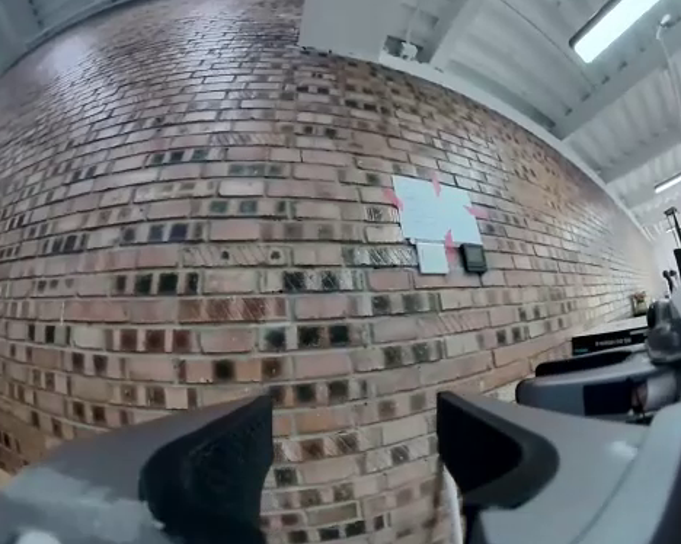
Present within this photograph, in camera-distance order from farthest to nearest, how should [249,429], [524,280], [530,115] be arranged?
[530,115] → [524,280] → [249,429]

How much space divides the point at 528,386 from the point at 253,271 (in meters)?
0.484

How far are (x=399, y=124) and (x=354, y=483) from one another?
3.580 feet

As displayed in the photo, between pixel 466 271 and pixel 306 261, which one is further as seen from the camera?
pixel 466 271

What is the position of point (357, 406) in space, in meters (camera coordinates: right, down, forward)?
(0.033, 0.287, 0.420)

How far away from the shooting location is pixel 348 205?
56.2 centimetres

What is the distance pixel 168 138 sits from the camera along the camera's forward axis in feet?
1.708

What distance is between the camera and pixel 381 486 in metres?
0.366

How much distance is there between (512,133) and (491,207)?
0.808 m

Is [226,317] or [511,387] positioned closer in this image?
[226,317]

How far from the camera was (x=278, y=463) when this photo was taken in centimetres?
35.2

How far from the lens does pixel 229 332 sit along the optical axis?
417 mm

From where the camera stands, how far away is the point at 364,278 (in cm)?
51.3

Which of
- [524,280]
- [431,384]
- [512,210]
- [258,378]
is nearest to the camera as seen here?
[258,378]

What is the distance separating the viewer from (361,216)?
0.562m

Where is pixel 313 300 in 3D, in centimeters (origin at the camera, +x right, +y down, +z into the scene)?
(-5.8, 6.1, 47.1)

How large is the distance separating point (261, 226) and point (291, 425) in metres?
0.441

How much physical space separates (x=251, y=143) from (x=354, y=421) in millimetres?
759

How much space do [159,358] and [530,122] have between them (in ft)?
7.821

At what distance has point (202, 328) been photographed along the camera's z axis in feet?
1.337

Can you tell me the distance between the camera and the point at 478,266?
581mm

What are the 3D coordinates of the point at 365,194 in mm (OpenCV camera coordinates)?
(68, -214, 585)

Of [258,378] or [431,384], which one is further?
[431,384]
